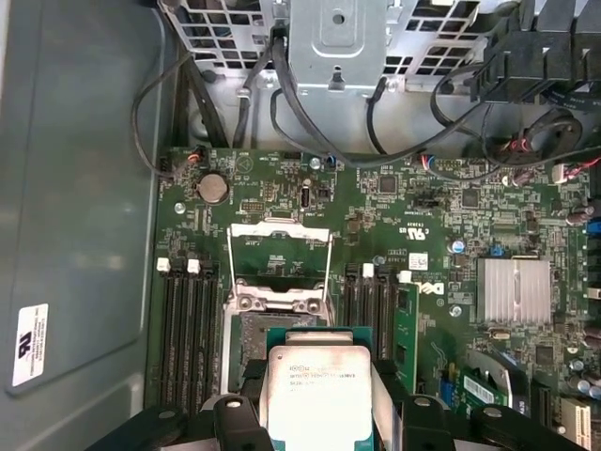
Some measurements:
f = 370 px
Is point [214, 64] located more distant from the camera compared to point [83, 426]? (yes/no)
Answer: yes
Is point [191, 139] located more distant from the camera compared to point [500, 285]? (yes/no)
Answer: yes
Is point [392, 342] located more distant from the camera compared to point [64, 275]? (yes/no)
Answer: yes
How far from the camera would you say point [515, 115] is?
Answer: 27.0 cm
